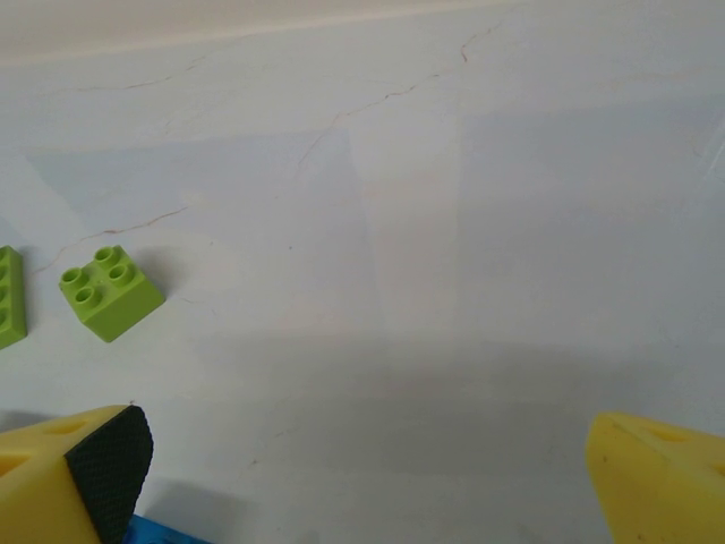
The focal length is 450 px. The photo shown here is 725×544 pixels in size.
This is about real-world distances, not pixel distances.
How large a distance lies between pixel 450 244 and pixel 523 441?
0.092 metres

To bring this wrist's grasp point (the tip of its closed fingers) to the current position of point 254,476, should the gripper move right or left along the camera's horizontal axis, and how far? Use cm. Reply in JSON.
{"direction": "left", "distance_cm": 3.9}

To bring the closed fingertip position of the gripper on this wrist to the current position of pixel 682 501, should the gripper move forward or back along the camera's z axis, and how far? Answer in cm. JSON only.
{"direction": "back", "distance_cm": 2.7}

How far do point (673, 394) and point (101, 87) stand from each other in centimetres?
43.3

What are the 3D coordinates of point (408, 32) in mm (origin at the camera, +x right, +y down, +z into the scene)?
(37, -185, 342)

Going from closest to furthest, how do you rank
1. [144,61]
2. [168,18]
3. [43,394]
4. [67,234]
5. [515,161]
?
[43,394] → [515,161] → [67,234] → [144,61] → [168,18]

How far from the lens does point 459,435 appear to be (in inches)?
6.07

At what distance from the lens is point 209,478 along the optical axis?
0.158 metres

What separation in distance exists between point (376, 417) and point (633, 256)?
128 mm

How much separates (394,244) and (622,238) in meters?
0.100

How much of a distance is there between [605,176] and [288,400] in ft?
0.602

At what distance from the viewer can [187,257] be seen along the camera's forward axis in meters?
0.228

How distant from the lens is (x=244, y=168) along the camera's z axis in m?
0.267

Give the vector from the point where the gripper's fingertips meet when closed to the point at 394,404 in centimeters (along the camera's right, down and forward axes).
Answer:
(1.1, 1.5, 7.1)

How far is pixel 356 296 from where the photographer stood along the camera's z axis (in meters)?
0.197

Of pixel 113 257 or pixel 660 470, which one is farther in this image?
pixel 113 257

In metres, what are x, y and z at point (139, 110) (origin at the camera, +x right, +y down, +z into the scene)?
(-0.165, -0.121, 0.331)

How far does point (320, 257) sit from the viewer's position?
214 millimetres

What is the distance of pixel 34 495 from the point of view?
0.064 metres

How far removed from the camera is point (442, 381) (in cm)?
16.7

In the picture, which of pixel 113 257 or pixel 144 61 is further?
pixel 144 61

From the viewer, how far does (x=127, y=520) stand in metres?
0.088

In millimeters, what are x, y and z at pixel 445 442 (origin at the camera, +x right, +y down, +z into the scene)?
(30, 59, 153)

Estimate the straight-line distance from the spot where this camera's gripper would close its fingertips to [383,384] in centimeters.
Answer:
7.7

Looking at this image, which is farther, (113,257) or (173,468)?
(113,257)

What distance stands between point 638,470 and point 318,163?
0.218 m

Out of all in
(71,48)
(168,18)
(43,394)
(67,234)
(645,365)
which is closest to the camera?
(645,365)
